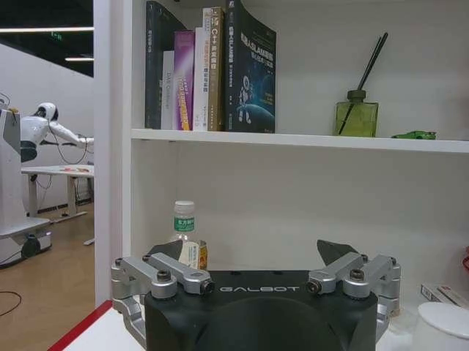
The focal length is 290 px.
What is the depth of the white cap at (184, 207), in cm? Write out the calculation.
Physical span ≈ 3.9 cm
Endpoints: (174, 207), (194, 207)
Apparent span = 194 - 174 = 20 px
Depth = focal length · physical span / apparent span = 290 · 3.9 / 20 = 56.5 cm
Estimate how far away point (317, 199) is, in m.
0.727
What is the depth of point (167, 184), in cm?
72.7
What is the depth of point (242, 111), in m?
0.576
